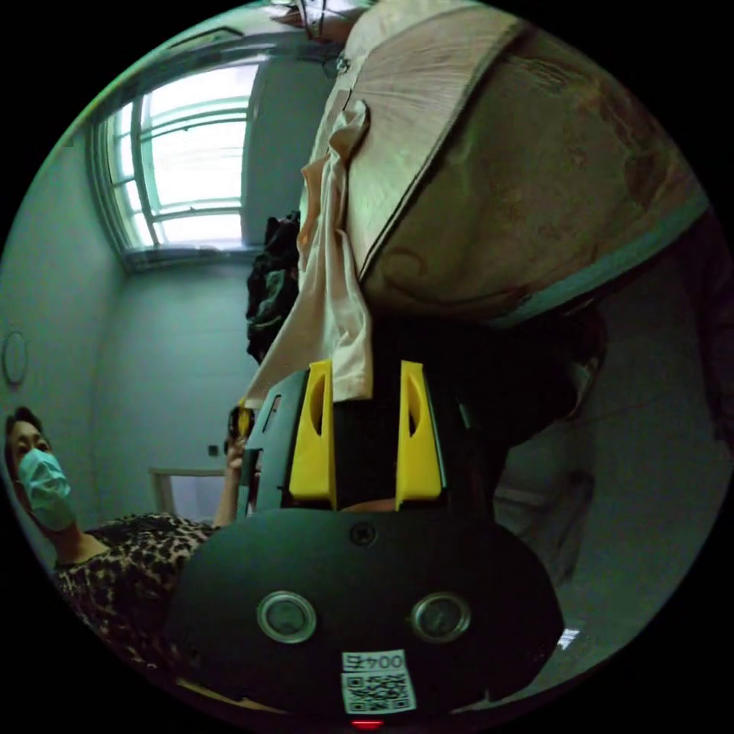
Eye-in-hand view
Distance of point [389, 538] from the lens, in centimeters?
4.3 centimeters

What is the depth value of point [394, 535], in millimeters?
44 millimeters

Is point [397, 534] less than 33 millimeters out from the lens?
no

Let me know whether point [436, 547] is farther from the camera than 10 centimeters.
no

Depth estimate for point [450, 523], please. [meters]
0.046 meters

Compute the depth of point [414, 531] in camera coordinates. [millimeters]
44 millimeters

